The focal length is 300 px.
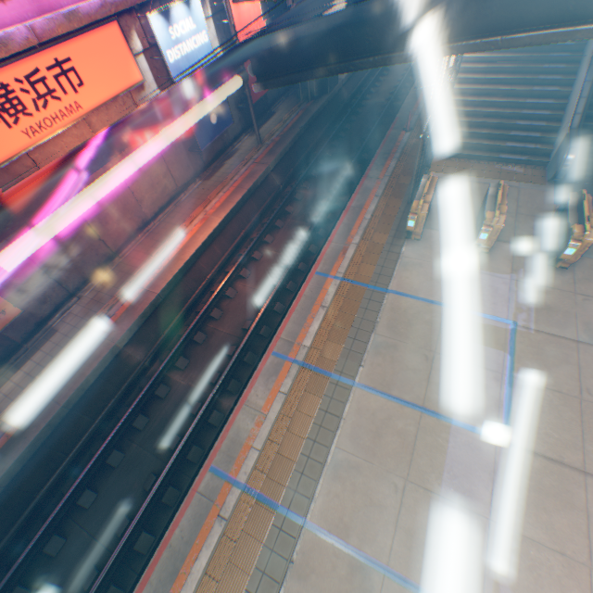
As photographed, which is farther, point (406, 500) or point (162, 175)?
point (162, 175)

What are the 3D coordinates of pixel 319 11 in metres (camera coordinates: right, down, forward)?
(1.15, -14.47, 15.05)

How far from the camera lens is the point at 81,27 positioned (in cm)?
823

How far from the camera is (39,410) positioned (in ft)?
26.3

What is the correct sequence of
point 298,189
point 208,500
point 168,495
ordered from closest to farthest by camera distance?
point 208,500, point 168,495, point 298,189

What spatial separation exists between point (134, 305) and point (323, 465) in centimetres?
765

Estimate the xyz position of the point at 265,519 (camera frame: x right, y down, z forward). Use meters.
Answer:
(-0.62, 4.44, 5.91)

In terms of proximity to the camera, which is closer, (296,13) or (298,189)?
(296,13)

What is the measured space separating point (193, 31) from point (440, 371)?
1410cm

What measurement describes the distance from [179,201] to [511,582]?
14.9 m

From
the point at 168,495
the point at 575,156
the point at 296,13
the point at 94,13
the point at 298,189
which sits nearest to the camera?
the point at 296,13

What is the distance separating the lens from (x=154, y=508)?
24.1ft

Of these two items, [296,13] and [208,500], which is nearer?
[296,13]

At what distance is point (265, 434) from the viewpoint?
6.87 metres

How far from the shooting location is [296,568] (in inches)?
213

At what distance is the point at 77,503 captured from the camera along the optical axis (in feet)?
25.1

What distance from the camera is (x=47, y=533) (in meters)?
7.20

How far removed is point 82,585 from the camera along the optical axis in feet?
21.8

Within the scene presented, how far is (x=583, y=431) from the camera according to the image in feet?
19.9

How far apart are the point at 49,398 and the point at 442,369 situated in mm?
10444

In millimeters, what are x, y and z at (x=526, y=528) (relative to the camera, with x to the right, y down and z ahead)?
(4122, 4156, 5309)

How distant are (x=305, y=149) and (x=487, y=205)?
10647mm

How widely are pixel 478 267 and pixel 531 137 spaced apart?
6.63m
